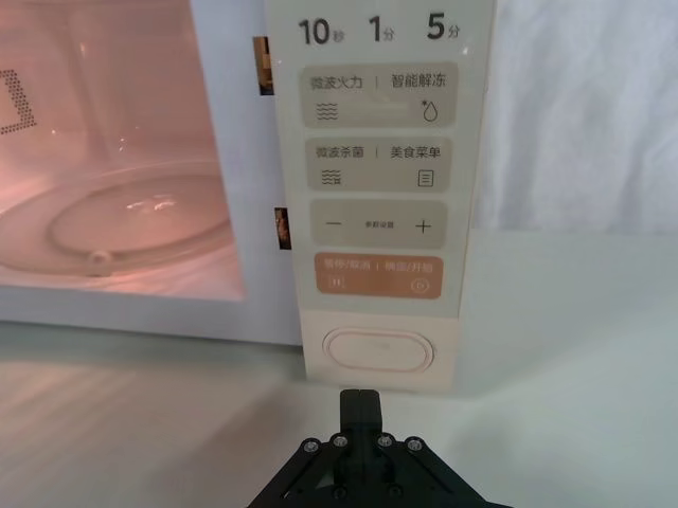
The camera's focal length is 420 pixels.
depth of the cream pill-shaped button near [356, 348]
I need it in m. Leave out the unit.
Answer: 0.219
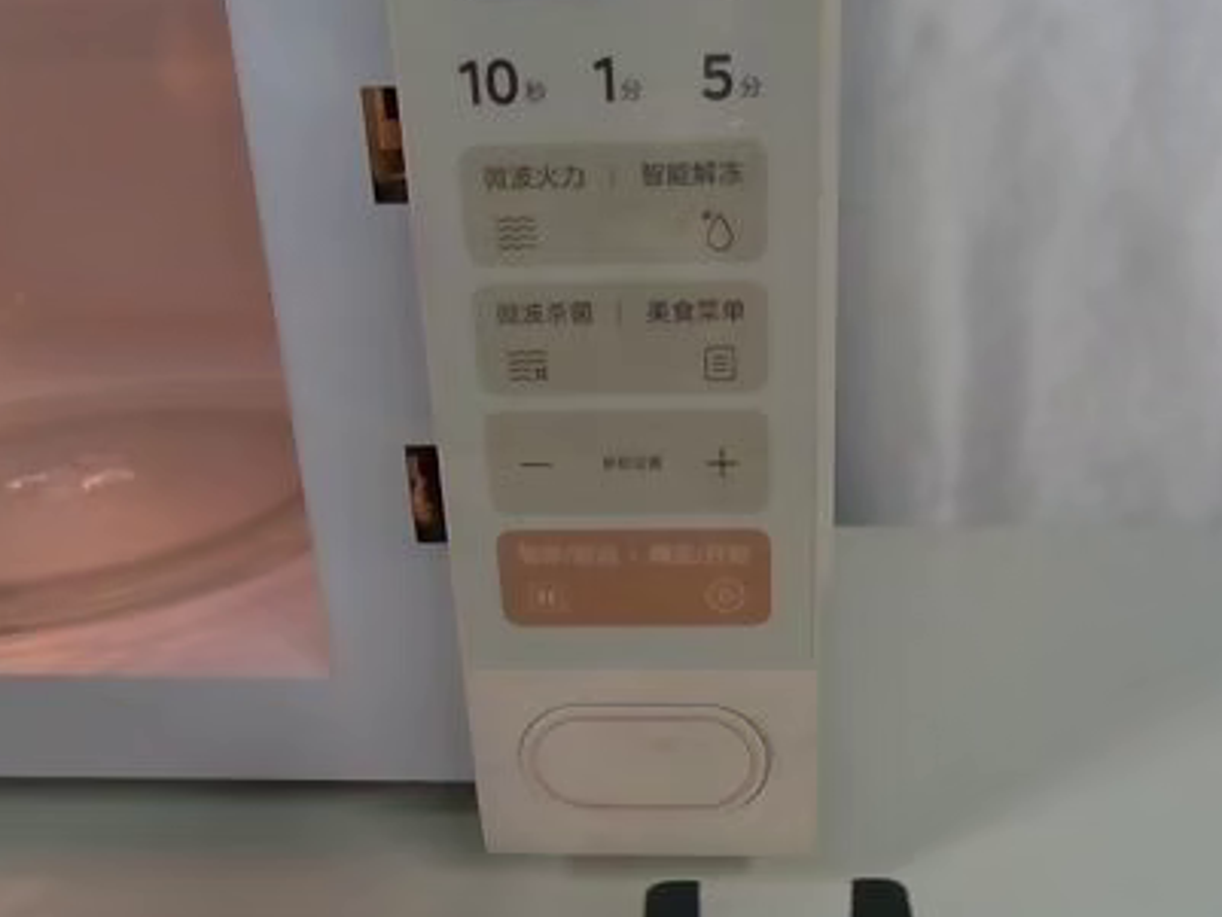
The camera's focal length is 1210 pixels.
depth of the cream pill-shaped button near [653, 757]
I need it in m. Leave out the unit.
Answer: 0.277
